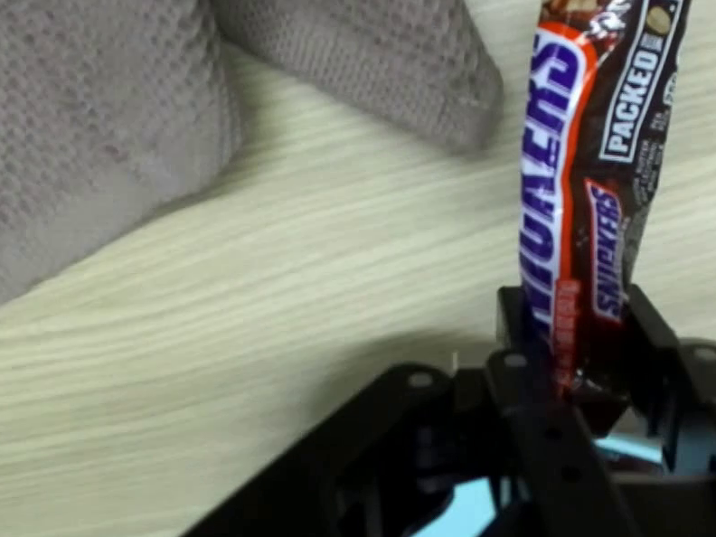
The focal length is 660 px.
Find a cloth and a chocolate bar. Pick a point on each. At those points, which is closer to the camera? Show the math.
Cloth: pixel (47, 138), depth ≈ 22.3 cm
Chocolate bar: pixel (600, 120), depth ≈ 13.2 cm
Compare the depths: 13.2 < 22.3
Answer: chocolate bar
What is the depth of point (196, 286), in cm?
23.4
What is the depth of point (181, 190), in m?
0.213
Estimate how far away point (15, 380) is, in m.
0.242
